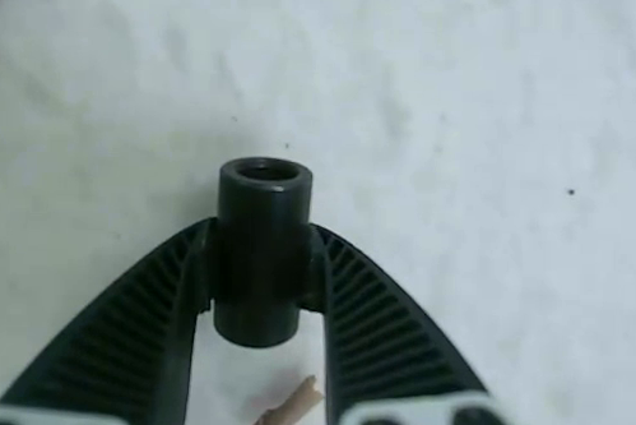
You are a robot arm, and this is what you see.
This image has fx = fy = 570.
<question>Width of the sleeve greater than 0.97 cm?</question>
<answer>Yep.</answer>
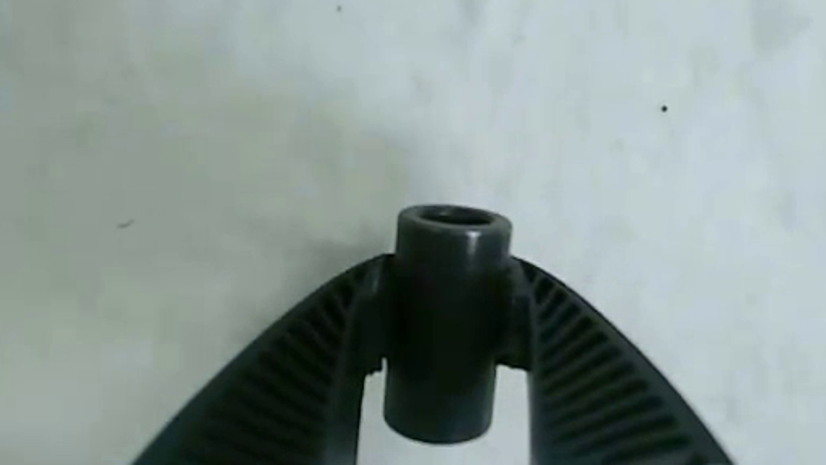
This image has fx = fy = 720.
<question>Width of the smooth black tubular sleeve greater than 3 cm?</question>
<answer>Nope.</answer>
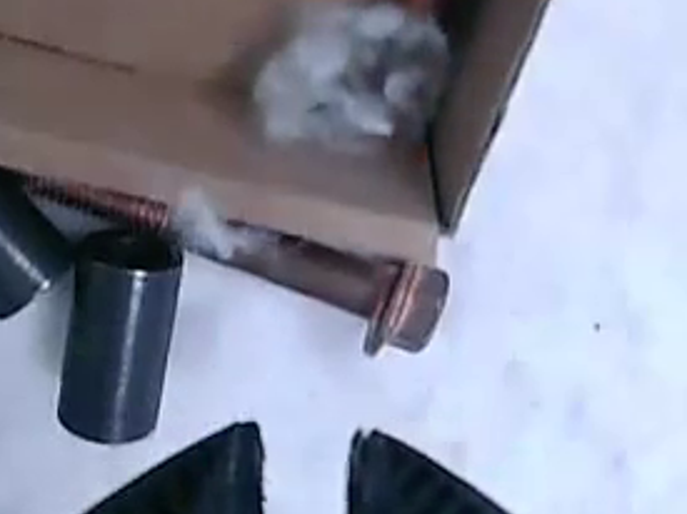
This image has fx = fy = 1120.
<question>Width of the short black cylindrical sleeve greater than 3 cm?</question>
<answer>Nope.</answer>
